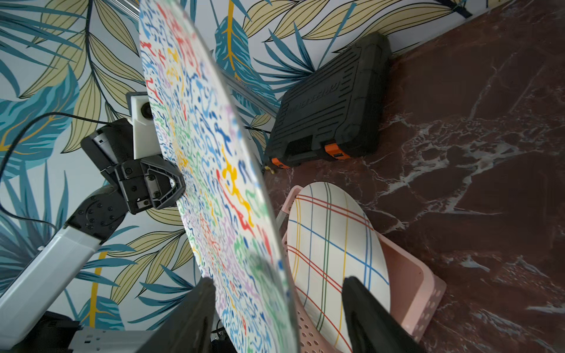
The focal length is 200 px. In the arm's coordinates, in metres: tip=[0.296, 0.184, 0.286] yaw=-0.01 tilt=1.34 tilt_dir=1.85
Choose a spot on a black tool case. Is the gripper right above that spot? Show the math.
Black tool case: at (330, 113)
Where the gripper would land: (462, 336)
Gap right in the image ≈ -0.036 m
Gap up in the image ≈ 0.381 m
Image right, in the arm's axes = (cos(yaw), sin(yaw)) = (cos(-0.01), sin(-0.01)) = (1.000, -0.010)
Image up, in the arm's axes = (-sin(yaw), cos(yaw)) = (0.010, 1.000)
Move = gap right × image right + gap up × image up = -0.036 × (1.000, -0.010) + 0.381 × (0.010, 1.000) = (-0.032, 0.381) m
New position = tip + move = (0.296, 0.184) + (-0.032, 0.381) = (0.264, 0.565) m
Length of the move = √((-0.032)² + 0.381²) = 0.382 m
Lined up (within 0.02 m)? 0.382 ≥ 0.02, so no
